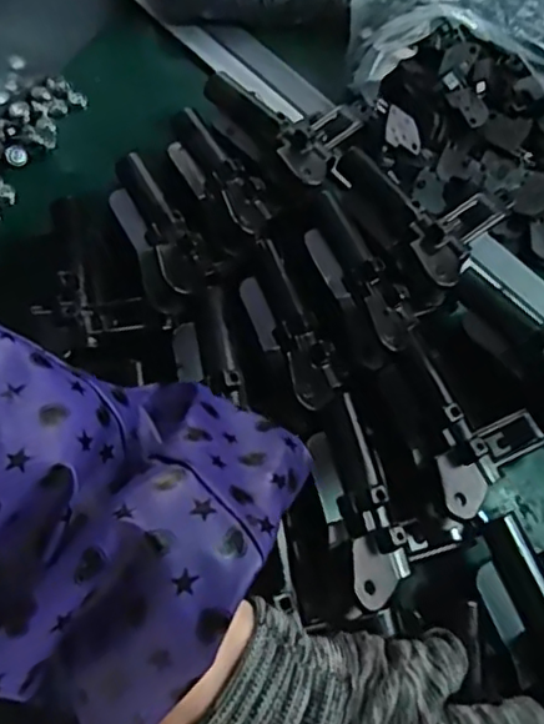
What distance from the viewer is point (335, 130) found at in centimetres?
40.5

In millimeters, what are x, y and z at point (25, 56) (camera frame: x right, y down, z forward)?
(-155, -191, 441)

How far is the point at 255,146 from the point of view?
0.400 m

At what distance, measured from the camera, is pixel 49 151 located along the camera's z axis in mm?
444

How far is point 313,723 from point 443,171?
0.985 ft

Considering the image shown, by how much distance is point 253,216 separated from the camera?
0.370m

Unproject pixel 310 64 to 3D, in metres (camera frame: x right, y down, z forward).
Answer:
(0.026, -0.201, 0.474)

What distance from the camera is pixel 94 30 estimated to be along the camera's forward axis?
0.469 meters

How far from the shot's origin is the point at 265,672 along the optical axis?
246mm

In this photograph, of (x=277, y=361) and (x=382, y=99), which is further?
(x=382, y=99)

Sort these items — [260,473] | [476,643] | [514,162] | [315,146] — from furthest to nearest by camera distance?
1. [514,162]
2. [315,146]
3. [476,643]
4. [260,473]

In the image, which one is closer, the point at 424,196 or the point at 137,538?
the point at 137,538

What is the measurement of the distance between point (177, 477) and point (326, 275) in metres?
0.163

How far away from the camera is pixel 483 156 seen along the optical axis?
0.428m

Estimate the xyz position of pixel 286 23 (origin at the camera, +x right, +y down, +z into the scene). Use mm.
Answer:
(9, -224, 461)

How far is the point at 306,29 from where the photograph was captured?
46.3 cm

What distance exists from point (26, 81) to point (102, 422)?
287 mm

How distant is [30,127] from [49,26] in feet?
0.231

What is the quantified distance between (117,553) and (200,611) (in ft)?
0.096

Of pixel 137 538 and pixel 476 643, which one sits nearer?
pixel 137 538

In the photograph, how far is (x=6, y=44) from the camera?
0.435 m

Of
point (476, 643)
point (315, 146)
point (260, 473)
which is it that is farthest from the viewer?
point (315, 146)

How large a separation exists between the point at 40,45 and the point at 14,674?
37.7 centimetres
